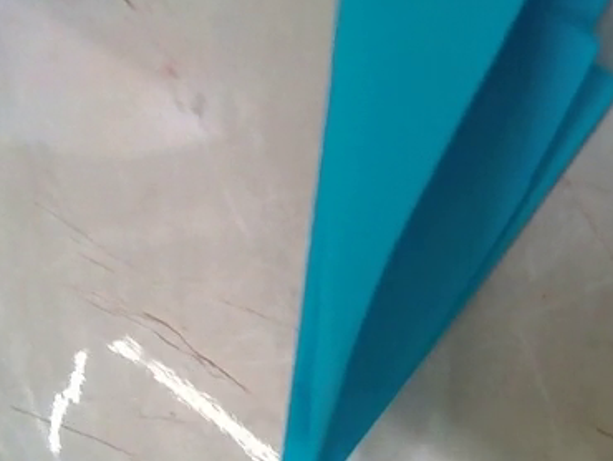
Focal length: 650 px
I'd like to know which is nearer the camera: the spot at pixel x=183, y=410 or the spot at pixel x=262, y=213. the spot at pixel x=262, y=213
camera to the spot at pixel x=219, y=378 distance pls about 13.8 cm
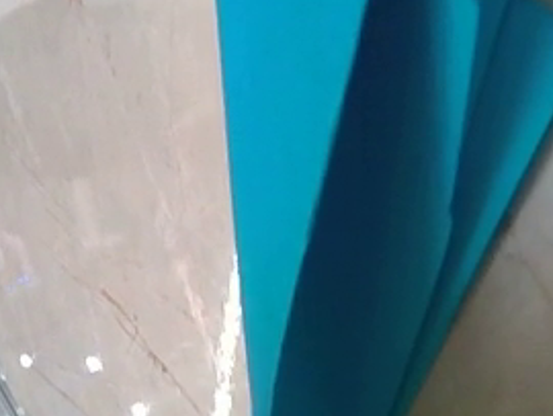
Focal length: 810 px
I'd like to know which is nearer the camera: the spot at pixel x=84, y=212 or the spot at pixel x=199, y=154. the spot at pixel x=199, y=154
camera to the spot at pixel x=506, y=259 distance pls about 6.7 cm
